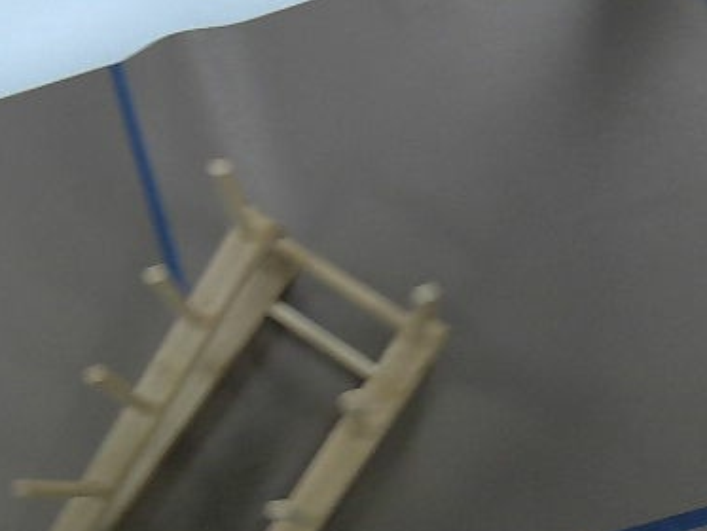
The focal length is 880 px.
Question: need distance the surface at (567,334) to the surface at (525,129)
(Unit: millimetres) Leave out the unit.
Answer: 137

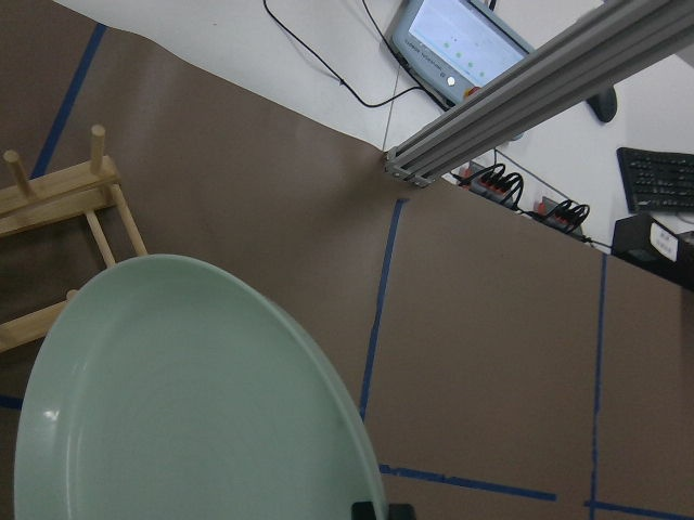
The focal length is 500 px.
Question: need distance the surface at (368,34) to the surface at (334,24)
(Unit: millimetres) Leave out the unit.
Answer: 66

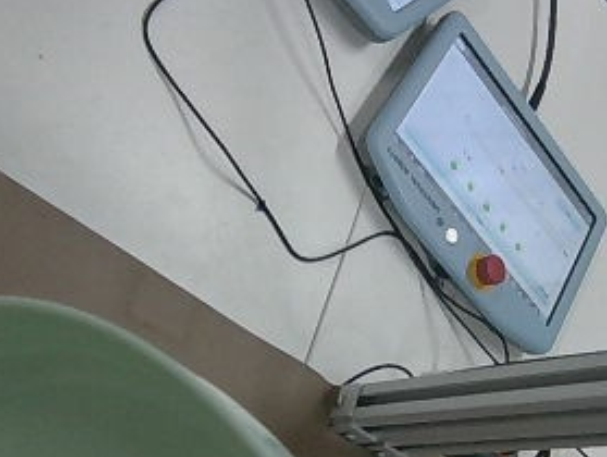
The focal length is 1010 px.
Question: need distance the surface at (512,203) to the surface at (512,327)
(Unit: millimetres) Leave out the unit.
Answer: 126

